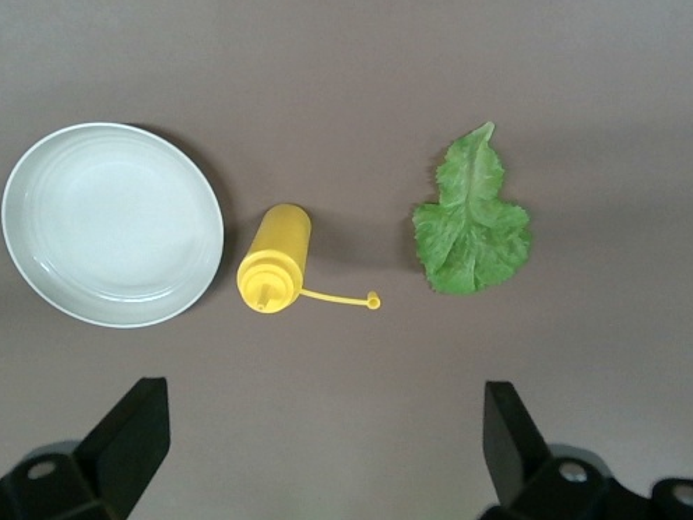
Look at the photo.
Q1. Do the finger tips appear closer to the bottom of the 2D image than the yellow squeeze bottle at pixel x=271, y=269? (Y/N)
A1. Y.

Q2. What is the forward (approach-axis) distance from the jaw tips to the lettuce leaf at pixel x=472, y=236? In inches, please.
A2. 14.2 inches.

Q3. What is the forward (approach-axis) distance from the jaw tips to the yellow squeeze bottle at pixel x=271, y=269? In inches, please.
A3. 8.5 inches.

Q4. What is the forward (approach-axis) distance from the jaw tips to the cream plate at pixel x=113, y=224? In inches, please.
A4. 13.9 inches.

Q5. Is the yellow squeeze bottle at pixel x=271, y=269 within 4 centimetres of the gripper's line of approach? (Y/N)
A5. N.

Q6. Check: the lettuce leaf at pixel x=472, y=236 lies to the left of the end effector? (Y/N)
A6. N.

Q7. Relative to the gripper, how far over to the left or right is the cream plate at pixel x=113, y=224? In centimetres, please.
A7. 22.7 centimetres left.

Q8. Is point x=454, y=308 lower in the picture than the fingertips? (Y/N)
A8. N.

